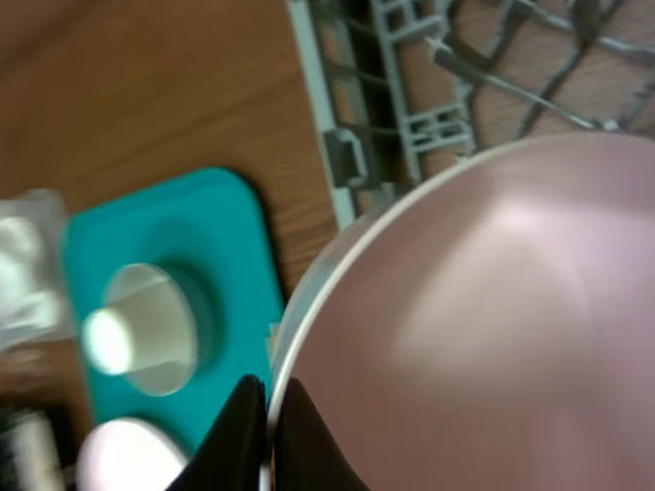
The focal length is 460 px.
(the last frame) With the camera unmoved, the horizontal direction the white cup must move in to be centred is right.
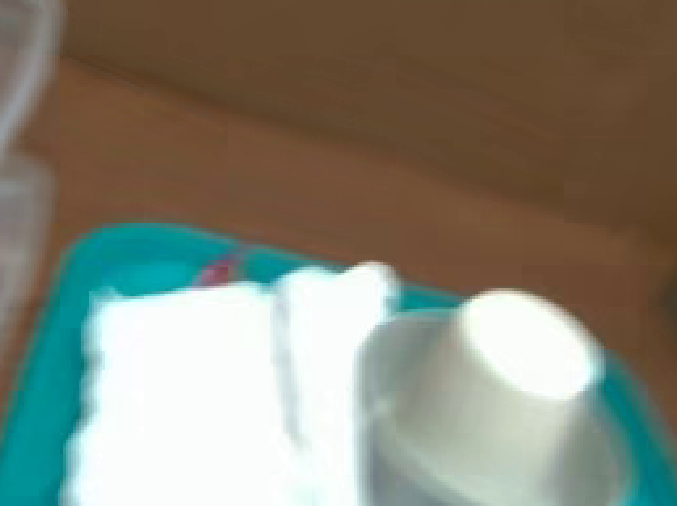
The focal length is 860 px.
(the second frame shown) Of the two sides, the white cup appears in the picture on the right.
